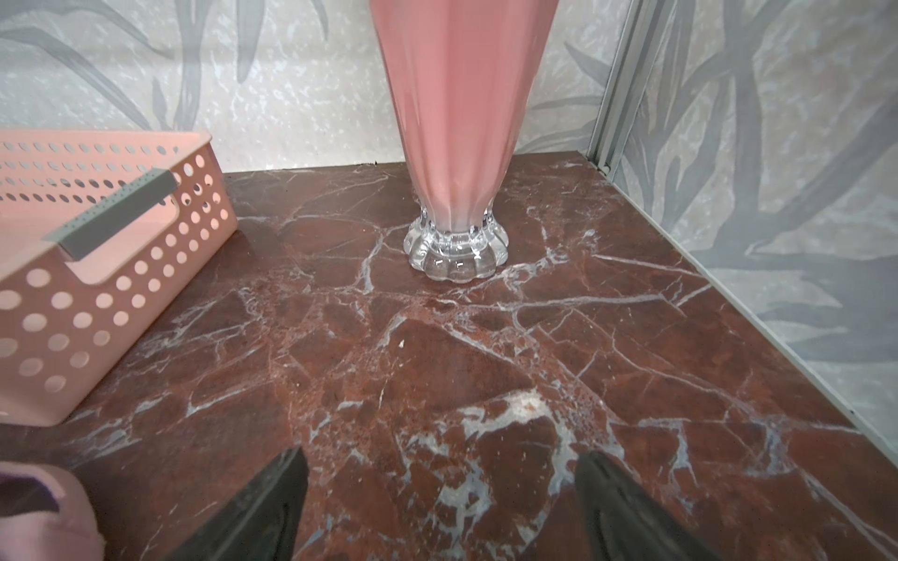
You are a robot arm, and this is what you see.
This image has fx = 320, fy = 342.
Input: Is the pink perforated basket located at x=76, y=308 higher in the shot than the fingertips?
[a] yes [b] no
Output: [a] yes
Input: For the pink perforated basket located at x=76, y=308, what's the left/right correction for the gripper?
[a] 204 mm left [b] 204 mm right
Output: [a] 204 mm left
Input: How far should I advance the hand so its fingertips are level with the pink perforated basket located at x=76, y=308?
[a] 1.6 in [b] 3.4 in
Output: [b] 3.4 in
